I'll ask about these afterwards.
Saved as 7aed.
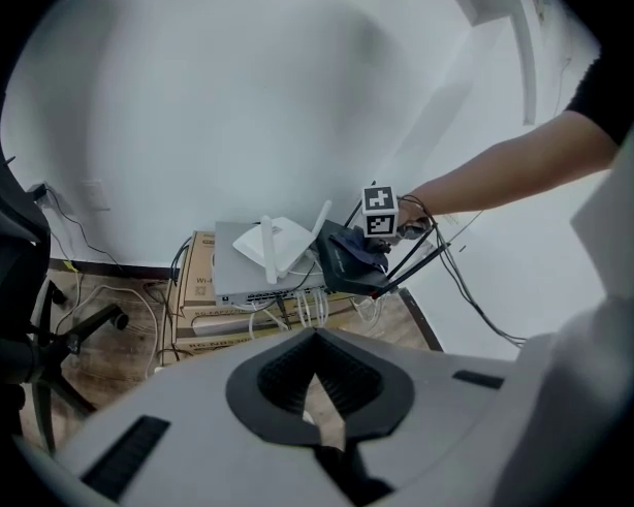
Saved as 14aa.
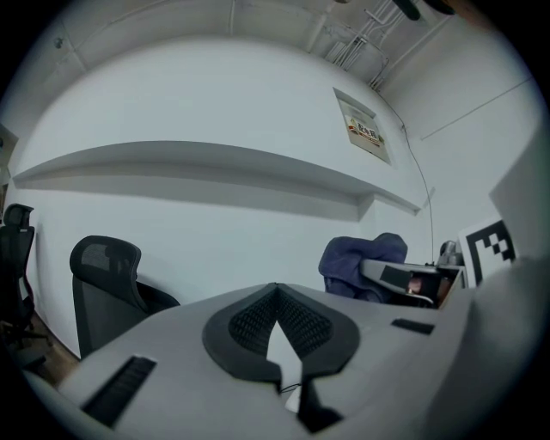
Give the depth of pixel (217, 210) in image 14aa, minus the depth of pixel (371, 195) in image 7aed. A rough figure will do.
21 cm.
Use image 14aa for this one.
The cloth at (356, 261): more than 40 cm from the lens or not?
Nope.
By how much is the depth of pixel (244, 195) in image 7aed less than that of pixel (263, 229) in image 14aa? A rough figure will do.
14 cm.
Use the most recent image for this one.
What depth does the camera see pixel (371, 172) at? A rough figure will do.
~52 cm.
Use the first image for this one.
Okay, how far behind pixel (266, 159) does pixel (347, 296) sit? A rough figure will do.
~14 cm.
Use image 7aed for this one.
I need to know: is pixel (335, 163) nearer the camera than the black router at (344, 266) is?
Nope.
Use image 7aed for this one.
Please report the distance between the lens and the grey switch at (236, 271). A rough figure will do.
~27 cm.
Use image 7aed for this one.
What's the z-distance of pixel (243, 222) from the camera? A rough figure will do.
~44 cm.
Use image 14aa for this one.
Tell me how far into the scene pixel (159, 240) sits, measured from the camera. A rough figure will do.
~41 cm.
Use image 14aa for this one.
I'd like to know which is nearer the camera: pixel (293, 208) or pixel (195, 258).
Pixel (195, 258).
